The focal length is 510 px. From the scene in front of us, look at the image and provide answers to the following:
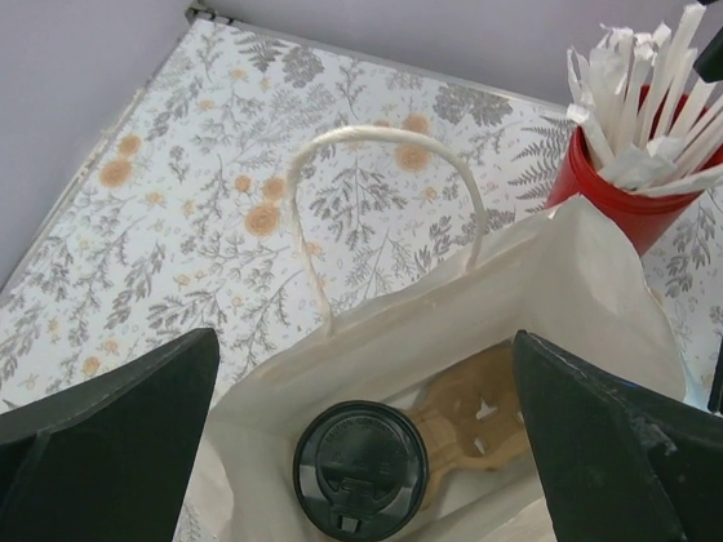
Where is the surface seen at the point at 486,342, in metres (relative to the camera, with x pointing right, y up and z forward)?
(0.099, -0.057, 0.398)

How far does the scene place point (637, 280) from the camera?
22.1 centimetres

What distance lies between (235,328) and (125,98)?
36.3 cm

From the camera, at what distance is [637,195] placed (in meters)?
0.370

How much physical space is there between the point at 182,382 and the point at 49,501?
0.051 metres

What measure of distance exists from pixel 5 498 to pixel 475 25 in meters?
0.610

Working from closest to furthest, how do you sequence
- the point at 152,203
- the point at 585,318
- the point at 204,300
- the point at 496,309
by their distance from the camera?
the point at 585,318, the point at 496,309, the point at 204,300, the point at 152,203

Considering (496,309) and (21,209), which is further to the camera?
(21,209)

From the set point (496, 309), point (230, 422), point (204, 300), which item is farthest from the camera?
point (204, 300)

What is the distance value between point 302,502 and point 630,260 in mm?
238

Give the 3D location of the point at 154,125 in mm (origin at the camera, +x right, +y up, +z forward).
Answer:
(-257, 180, 633)

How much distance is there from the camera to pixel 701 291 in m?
0.476

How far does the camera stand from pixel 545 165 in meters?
0.548

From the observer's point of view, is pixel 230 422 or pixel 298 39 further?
pixel 298 39

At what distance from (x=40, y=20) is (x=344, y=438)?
53.2cm

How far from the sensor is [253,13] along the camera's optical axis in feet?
2.314

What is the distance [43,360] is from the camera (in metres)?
0.529

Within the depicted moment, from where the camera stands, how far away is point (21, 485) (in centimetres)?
6.8

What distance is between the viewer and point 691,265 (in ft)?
1.598

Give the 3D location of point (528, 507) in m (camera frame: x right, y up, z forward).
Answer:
(0.072, -0.103, 0.214)

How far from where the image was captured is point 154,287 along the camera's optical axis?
0.547 metres

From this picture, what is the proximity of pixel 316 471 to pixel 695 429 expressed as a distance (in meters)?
0.279

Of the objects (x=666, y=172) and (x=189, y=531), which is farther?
(x=189, y=531)
